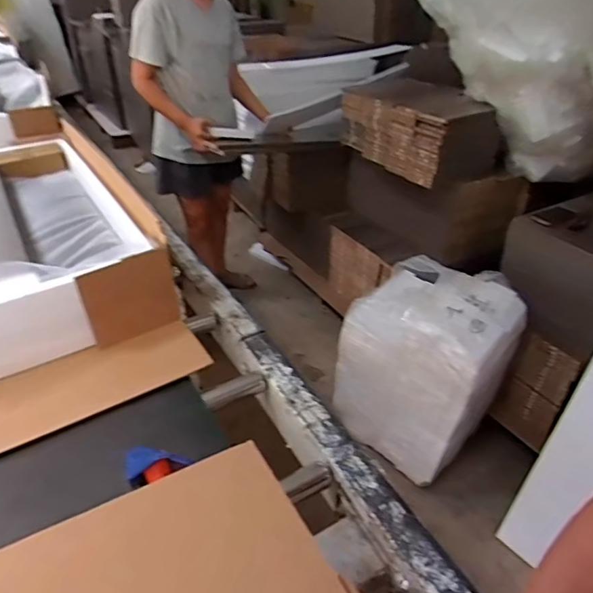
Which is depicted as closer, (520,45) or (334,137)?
(520,45)

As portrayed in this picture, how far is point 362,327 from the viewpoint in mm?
1362

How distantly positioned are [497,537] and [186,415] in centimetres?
108.2

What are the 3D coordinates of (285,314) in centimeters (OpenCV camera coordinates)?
(-4.8, 7.8, 215.2)

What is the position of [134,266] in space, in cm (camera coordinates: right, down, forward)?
(-25.8, -4.8, 77.4)

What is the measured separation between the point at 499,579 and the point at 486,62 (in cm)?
143.2

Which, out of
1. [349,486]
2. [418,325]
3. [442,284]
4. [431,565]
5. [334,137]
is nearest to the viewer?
[431,565]

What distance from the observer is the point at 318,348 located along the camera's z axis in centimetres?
201.3

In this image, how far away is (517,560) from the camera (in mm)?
1317

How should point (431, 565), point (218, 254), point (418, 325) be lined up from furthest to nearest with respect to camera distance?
point (218, 254) → point (418, 325) → point (431, 565)

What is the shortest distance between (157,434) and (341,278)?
56.84 inches

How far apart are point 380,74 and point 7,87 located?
1674 millimetres

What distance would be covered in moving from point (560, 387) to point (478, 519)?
1.473 feet

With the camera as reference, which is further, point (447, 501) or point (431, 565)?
point (447, 501)

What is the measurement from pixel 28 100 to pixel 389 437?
1.837m

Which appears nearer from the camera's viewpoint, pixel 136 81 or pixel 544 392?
pixel 544 392

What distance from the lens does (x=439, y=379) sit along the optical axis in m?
1.242

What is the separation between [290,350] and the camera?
200.2 cm

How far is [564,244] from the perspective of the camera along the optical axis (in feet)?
4.197

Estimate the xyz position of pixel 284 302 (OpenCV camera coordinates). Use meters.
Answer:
(-0.056, 0.028, 2.210)

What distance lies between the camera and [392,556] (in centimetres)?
56.3

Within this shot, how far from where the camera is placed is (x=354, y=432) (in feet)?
5.227

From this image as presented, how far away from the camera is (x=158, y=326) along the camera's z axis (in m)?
0.838
